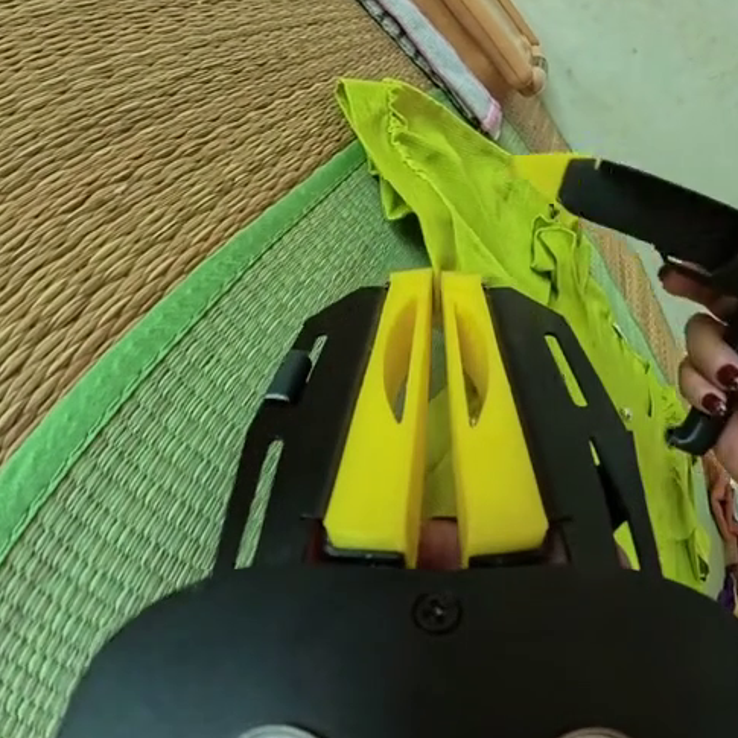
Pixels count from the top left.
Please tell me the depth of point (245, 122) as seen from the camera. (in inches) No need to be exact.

8 in

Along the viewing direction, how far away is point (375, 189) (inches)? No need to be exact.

10 in

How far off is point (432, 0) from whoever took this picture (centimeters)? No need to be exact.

38 cm

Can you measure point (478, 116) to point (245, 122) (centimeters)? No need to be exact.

30 cm

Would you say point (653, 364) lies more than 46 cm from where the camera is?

yes

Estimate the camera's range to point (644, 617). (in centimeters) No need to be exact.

5 cm

